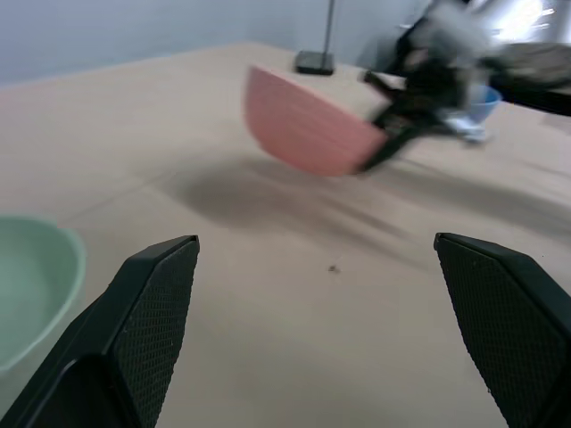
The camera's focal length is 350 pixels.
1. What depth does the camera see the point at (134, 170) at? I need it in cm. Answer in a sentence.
The point at (134, 170) lies at roughly 37.3 cm from the camera.
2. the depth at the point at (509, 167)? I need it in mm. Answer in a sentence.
Along the camera's viewing axis, the point at (509, 167) is 436 mm out.
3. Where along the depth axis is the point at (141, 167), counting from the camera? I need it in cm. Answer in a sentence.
Measured from the camera, the point at (141, 167) is 38.0 cm away.
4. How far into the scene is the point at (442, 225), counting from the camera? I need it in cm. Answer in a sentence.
The point at (442, 225) lies at roughly 32.3 cm from the camera.
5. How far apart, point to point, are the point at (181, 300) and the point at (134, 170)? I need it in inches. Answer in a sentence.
The point at (181, 300) and the point at (134, 170) sit about 12.8 in from each other.
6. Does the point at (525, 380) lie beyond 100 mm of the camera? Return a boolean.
False
